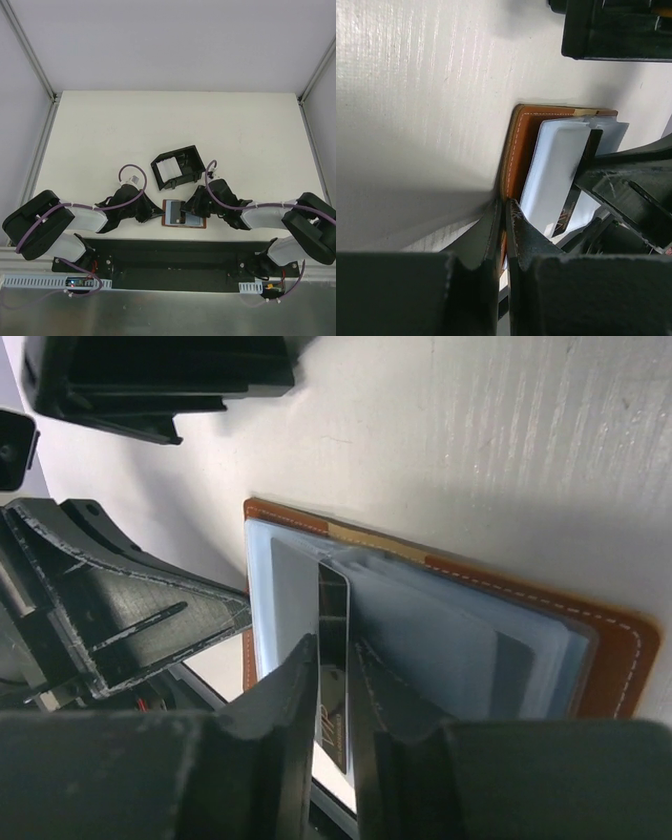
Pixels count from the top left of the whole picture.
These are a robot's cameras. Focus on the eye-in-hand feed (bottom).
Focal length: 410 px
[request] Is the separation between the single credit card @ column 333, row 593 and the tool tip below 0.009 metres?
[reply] no
